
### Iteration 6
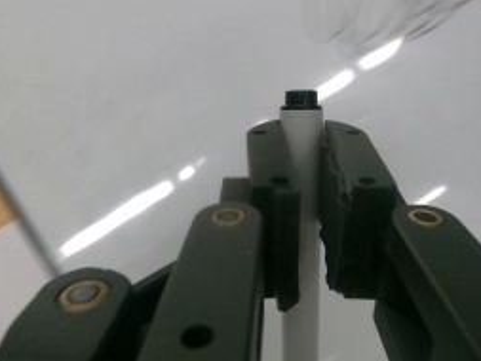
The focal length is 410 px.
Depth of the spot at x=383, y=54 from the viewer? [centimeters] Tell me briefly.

Estimated at 18.6 cm.

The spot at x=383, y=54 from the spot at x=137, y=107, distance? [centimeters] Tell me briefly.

Close to 11.2 cm.

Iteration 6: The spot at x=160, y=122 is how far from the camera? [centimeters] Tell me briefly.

Somewhere near 17.5 cm.

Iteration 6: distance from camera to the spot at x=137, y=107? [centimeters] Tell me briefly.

About 17.5 cm.


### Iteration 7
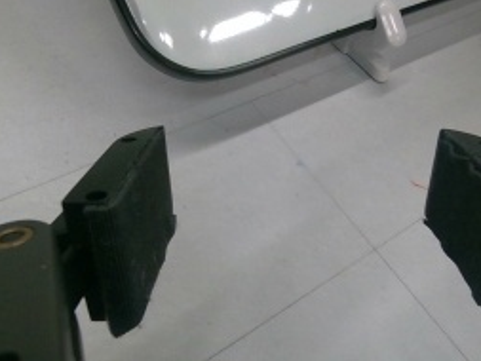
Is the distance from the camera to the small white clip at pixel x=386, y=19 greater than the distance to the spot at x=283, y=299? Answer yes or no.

yes

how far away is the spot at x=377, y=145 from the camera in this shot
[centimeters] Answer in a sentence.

I'd say 18.8 cm.

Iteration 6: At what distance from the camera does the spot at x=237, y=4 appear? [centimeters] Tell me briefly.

Roughly 18.5 cm from the viewpoint.


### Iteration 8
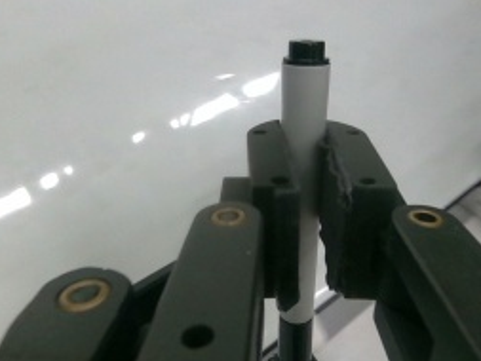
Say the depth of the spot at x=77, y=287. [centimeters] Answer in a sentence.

It's about 6.6 cm away.


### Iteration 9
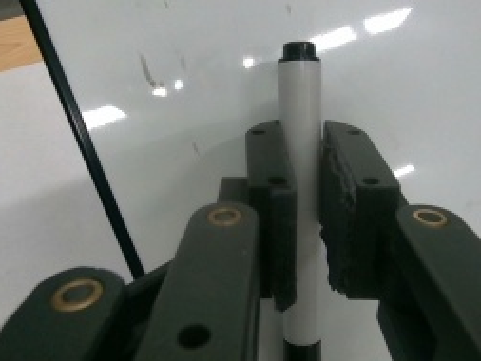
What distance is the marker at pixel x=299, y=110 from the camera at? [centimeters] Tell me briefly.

Depth: 9.7 cm.

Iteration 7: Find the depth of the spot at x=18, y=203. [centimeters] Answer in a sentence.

It's 15.9 cm away.

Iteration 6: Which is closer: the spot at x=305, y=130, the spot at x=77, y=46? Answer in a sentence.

It's the spot at x=305, y=130.

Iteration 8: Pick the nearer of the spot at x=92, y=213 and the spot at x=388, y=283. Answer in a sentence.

That's the spot at x=388, y=283.

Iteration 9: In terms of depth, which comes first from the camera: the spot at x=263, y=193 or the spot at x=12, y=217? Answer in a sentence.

That would be the spot at x=263, y=193.

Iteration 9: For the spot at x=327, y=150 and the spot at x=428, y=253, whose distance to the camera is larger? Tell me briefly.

Probably the spot at x=327, y=150.

